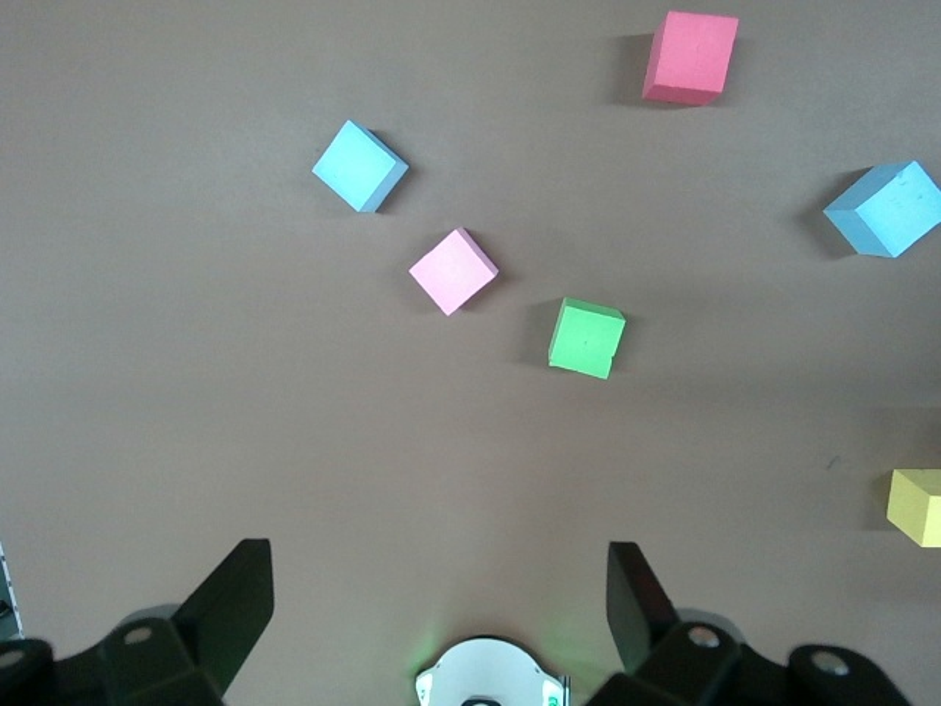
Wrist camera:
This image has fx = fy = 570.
Along the approach vector, what's the offset from the TCP to the green block located at 590,330 in cm? Tell me briefly.

Approx. 39.7cm.

What lateral offset separates the green block located at 590,330 from the gripper's fingertips in cm? Tell me briefly.

12.2cm to the right or so.

Vertically, in the tool's frame, how far is it from the tool tip's line to the green block located at 590,330 in cm? Answer in a sentence.

It's 5.6cm up.

